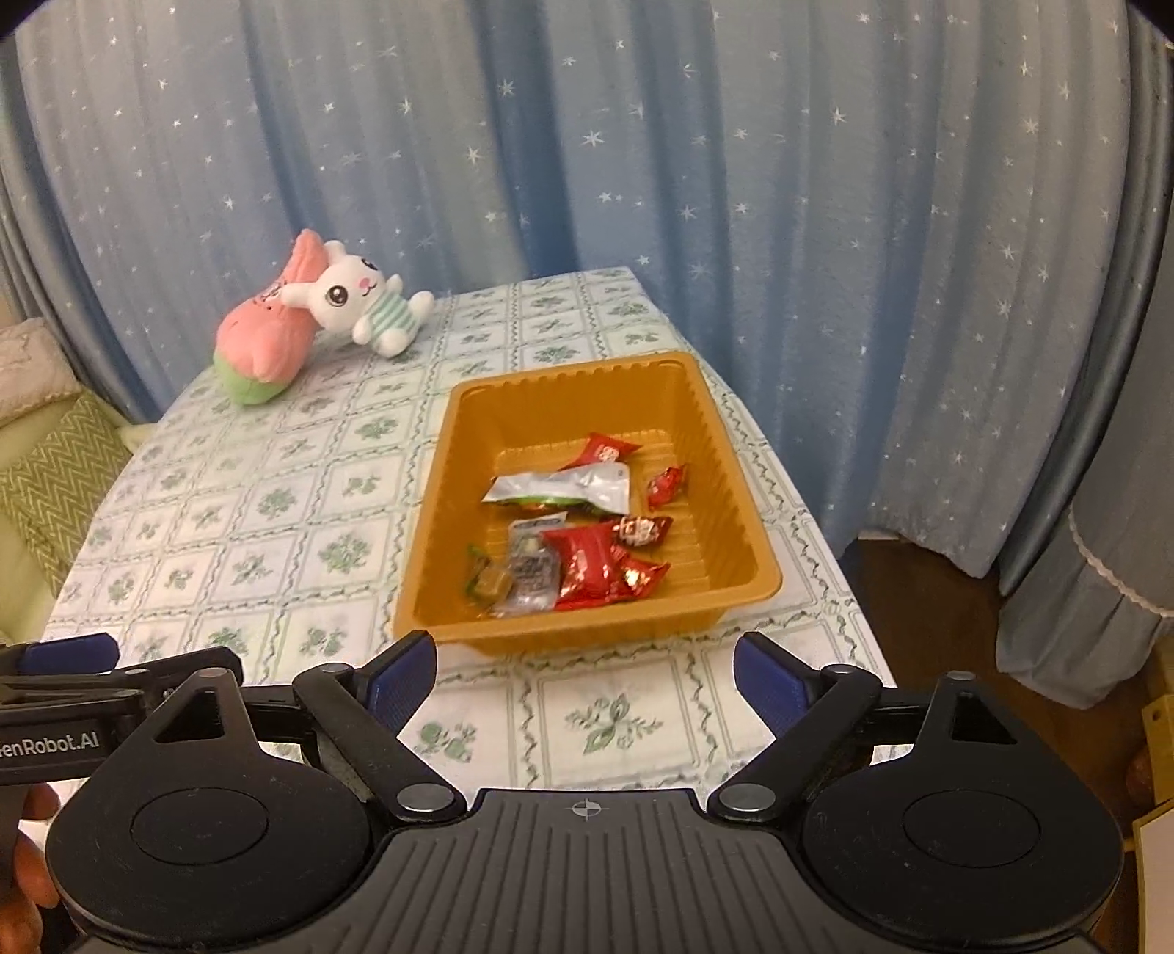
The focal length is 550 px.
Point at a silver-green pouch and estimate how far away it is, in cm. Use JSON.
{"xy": [566, 486], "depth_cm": 41.6}
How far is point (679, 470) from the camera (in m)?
0.420
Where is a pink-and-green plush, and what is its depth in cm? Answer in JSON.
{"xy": [261, 342], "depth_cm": 57.9}
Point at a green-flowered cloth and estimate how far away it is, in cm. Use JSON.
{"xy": [243, 514], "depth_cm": 48.8}
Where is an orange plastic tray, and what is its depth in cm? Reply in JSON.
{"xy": [470, 470], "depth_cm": 43.5}
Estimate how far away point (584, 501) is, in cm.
40.7
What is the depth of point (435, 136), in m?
0.682
